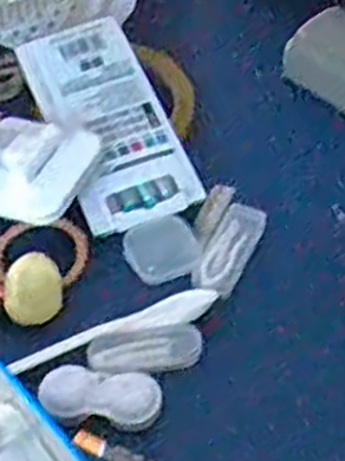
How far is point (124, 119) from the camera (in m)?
0.47
